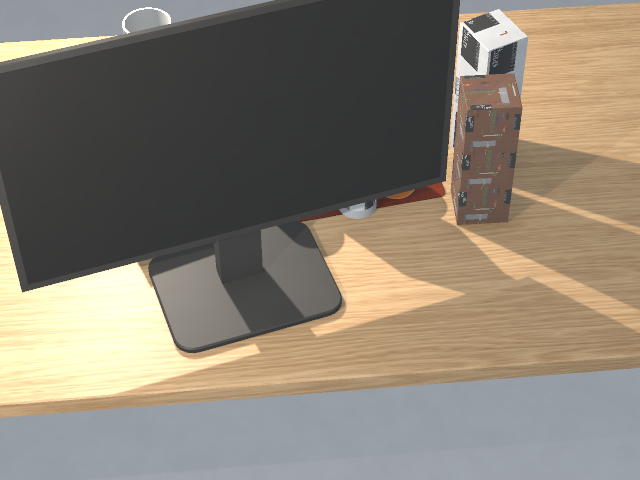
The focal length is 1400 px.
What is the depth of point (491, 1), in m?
3.537
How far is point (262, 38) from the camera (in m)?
1.517
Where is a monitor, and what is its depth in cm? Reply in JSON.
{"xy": [223, 152], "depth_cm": 161.6}
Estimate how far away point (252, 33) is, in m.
1.507
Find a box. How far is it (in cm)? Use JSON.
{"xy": [485, 148], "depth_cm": 177.2}
